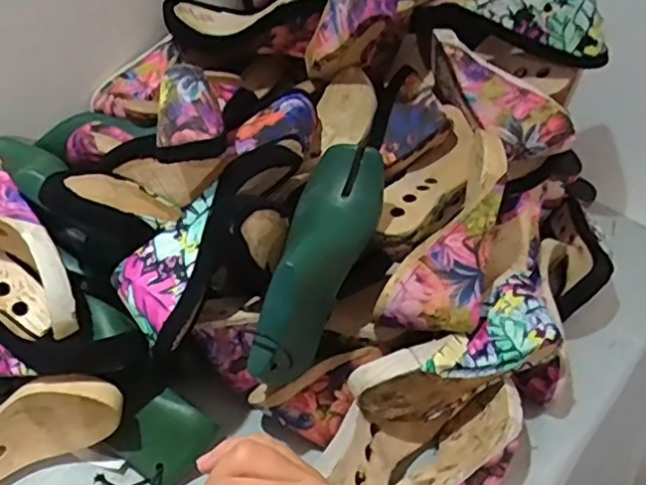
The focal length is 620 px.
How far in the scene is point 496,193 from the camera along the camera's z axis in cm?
60.4

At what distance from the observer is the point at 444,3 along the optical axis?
2.460 ft

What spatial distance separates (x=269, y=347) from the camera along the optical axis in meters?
0.511

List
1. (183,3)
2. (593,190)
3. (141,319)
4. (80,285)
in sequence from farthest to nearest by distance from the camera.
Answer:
(593,190) → (183,3) → (80,285) → (141,319)

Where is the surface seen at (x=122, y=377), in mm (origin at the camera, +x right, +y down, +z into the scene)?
(-188, 127, 582)

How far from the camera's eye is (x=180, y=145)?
21.22 inches

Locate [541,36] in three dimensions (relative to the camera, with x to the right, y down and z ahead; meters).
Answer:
(0.249, -0.236, 0.707)

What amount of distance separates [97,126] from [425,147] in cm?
35.7

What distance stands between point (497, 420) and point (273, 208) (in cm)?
28.9

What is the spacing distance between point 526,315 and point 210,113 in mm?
355

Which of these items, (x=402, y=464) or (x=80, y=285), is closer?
(x=402, y=464)

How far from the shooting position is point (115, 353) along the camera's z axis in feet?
1.923

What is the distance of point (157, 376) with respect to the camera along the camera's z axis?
598 millimetres

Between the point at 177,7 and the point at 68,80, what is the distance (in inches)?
6.99

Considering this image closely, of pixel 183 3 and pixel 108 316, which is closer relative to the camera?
pixel 108 316

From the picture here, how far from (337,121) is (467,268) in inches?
9.62

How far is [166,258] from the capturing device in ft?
1.770

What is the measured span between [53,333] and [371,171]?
1.087 feet

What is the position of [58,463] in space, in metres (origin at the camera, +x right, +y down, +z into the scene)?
(-0.247, 0.206, 0.577)

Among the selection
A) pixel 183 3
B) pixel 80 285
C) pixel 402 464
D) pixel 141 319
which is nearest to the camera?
pixel 141 319

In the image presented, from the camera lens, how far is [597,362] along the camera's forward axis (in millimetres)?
757

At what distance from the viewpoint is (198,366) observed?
61.2cm
